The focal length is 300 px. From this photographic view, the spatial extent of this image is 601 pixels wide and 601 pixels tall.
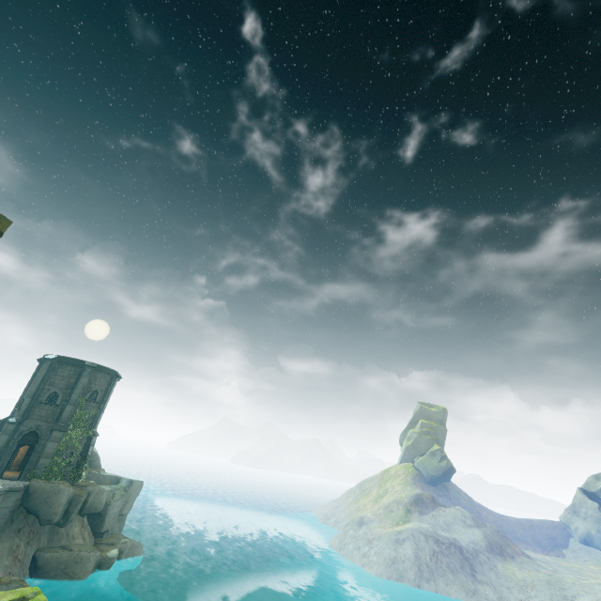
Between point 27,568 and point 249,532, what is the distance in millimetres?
49077

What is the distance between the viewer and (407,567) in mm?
32250

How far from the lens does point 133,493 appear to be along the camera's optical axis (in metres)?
30.9

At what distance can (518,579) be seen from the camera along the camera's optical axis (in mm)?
31703

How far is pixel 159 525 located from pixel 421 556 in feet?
187

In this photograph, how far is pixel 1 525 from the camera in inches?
789

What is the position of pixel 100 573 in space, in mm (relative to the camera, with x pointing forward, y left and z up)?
(23016, 15284, -20894)

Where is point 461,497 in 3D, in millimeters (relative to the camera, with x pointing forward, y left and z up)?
(56031, -30029, -36683)

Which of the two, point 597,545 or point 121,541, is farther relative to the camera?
point 597,545

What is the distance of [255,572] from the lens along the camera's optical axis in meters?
42.3

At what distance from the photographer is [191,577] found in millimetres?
44938

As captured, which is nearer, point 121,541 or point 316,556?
point 121,541

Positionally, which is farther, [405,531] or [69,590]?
[405,531]

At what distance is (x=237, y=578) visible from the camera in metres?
37.8

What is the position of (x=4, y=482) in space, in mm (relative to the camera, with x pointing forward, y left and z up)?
(22016, 21706, -13313)

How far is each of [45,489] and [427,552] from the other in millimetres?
37595

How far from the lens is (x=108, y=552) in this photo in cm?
2422

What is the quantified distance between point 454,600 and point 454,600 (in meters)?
0.09

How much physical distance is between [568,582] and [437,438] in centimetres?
3416

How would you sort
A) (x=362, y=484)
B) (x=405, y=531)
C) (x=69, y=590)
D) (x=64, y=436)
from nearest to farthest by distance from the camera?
(x=69, y=590) < (x=64, y=436) < (x=405, y=531) < (x=362, y=484)

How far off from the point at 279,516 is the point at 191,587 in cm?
3735

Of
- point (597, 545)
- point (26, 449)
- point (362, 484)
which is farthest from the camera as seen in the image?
point (362, 484)

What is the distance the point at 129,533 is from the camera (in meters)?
62.2
